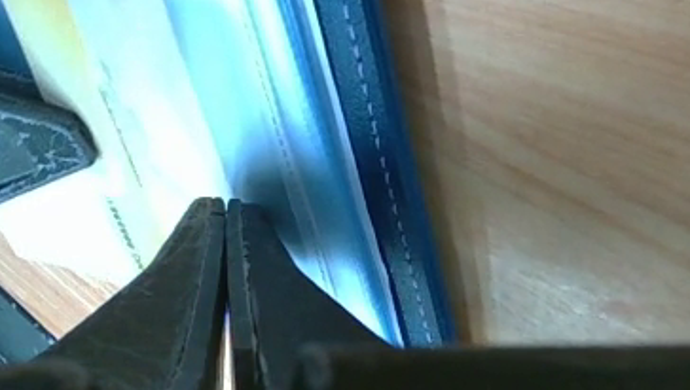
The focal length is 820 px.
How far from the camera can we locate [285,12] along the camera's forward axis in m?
0.11

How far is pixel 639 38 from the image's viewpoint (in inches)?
3.60

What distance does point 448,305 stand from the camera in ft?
0.45

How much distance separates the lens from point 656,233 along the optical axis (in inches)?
4.14

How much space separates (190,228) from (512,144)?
0.156ft

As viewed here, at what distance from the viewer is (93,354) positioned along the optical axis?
7.6 centimetres

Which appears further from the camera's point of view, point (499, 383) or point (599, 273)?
point (599, 273)

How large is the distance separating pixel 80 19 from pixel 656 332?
0.352 feet

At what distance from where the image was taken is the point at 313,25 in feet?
0.37

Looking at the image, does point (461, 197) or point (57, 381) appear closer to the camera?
point (57, 381)

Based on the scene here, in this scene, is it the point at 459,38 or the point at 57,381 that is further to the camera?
the point at 459,38

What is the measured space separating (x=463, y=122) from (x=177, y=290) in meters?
0.05

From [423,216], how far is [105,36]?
0.218 ft

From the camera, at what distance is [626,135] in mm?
100

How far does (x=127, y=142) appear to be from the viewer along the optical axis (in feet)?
0.53

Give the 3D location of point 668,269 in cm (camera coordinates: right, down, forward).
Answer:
(3.9, 0.9, 10.7)

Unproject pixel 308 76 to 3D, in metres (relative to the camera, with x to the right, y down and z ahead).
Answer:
(-0.006, -0.017, 0.118)

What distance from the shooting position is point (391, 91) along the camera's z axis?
11.6cm

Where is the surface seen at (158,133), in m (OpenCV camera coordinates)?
(-0.036, -0.012, 0.152)

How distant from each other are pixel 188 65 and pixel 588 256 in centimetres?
6.8

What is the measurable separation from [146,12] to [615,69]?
0.246 feet
